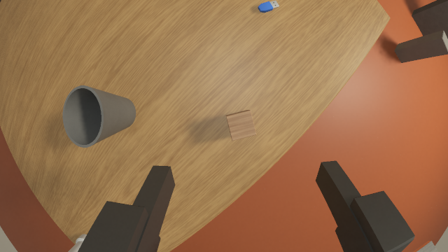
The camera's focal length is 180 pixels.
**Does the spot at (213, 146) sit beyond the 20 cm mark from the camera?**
yes

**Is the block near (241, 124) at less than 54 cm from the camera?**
yes

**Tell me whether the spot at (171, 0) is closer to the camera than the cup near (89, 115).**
no

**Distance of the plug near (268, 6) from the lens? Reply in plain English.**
The depth is 22.9 cm.

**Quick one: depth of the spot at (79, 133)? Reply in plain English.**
Approximately 17.6 cm.

